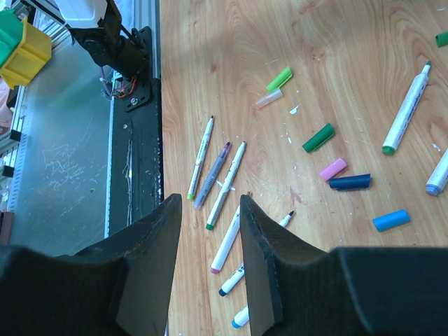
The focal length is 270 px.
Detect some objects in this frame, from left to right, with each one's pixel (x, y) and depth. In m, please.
1. yellow plastic bin: [34, 50], 0.772 m
2. white marker: [203, 148], 0.410 m
3. white marker: [211, 222], 0.365 m
4. purple marker: [211, 177], 0.386 m
5. white marker: [223, 250], 0.345 m
6. white marker: [236, 276], 0.325 m
7. light green marker cap: [286, 74], 0.374 m
8. dark green marker cap: [327, 132], 0.320 m
9. pink marker cap: [339, 164], 0.302 m
10. dark blue marker cap: [352, 183], 0.290 m
11. white marker: [391, 143], 0.282 m
12. blue marker cap: [401, 217], 0.260 m
13. blue marker cap: [435, 190], 0.253 m
14. white marker: [437, 180], 0.253 m

